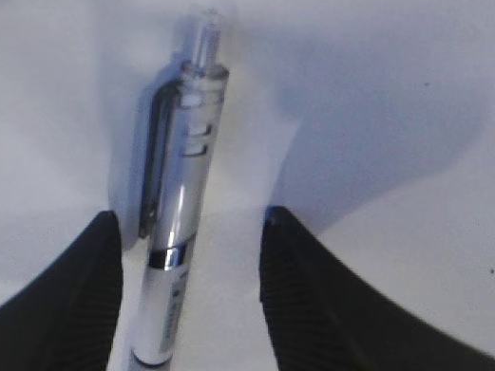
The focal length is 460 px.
The gap between the jaw tips and the pen at (187, 104) is about 3.6 cm.
